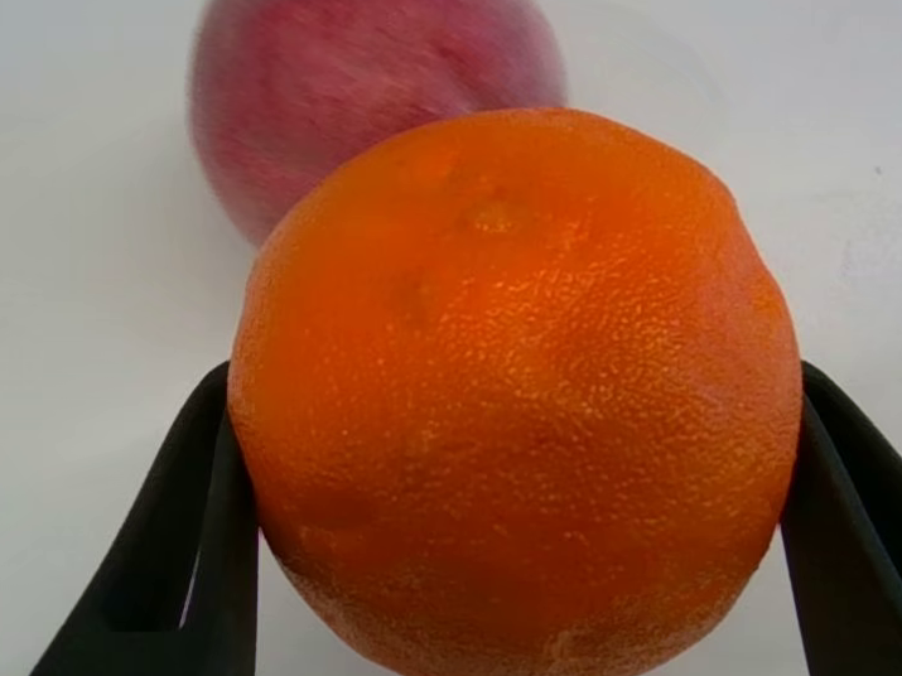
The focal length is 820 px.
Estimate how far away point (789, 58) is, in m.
0.203
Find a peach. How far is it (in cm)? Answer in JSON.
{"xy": [365, 42], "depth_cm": 12.8}
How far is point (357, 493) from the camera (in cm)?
8.3
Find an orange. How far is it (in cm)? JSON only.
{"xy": [516, 370], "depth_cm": 7.8}
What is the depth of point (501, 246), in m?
0.082
